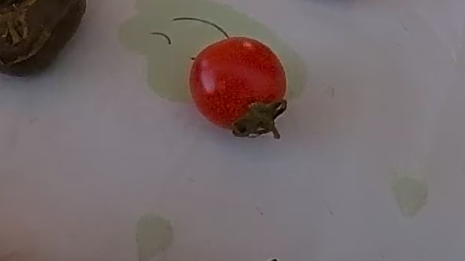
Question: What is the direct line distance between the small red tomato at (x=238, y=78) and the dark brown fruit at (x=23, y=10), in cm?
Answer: approx 7.4 cm

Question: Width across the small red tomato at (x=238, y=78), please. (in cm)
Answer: My estimate is 2.8 cm.

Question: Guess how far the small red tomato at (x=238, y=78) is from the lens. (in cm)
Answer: Roughly 12.7 cm.

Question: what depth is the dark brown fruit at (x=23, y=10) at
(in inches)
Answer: 5.3 in.

